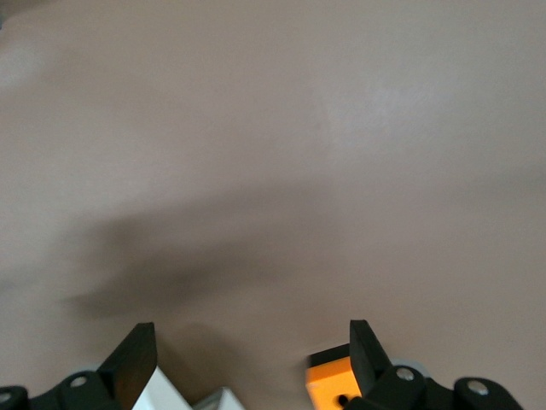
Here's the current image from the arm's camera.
Prompt: Camera distance of the spot at pixel (398, 193), in m? Just the number.
Response: 0.44

Prompt: What distance is the spot at pixel (73, 226) from the camera at, in m? Just the number.
Response: 0.50

Prompt: How far into the scene is the spot at pixel (490, 36), counting from the camera, in m? Just the number.
Response: 0.40

Prompt: What's the z-distance of the spot at pixel (363, 380) from the camera, in m? Just the number.
Response: 0.13

Prompt: Camera-to-spot at pixel (229, 249) range, in m? Just the number.
Response: 0.48

Prompt: Check whether the distance from the camera to the spot at pixel (188, 136) is below 1 m.
Response: yes

Prompt: Estimate the camera's range to the spot at pixel (432, 72). (in m) Just the number.
Response: 0.42

Prompt: Kindly provide the distance between the spot at pixel (73, 226) and the spot at pixel (490, 36). (in m) Just the number.
Response: 0.63

